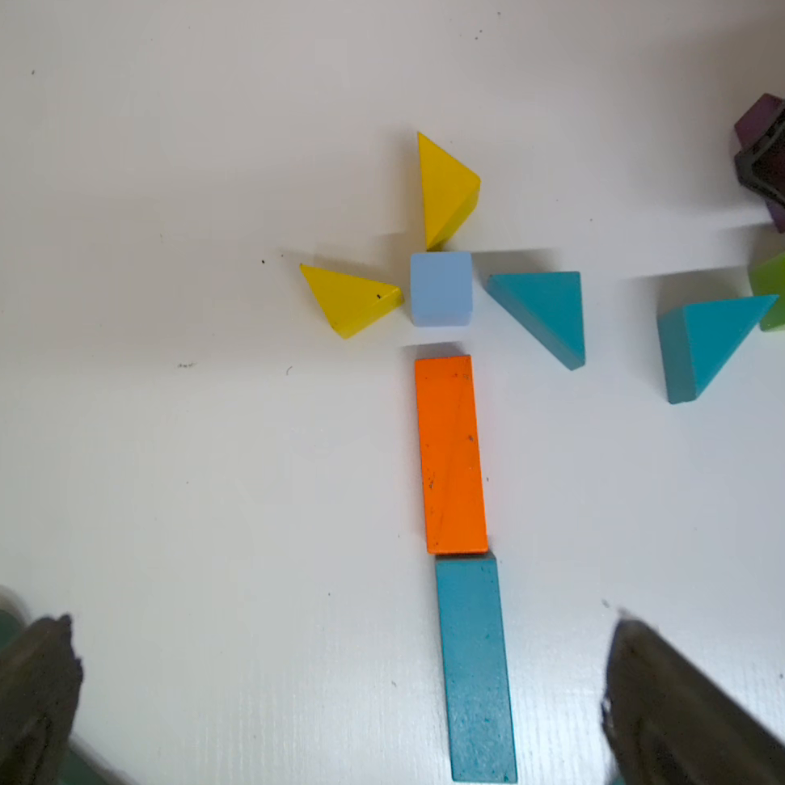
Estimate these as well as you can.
Ignoring sideways offset, the orange bar @ (446, 391) is ahead of the fingertips along the tool axis by one hundred sixty-nine millimetres.
With respect to the fingers, the orange bar @ (446, 391) is located on the right.
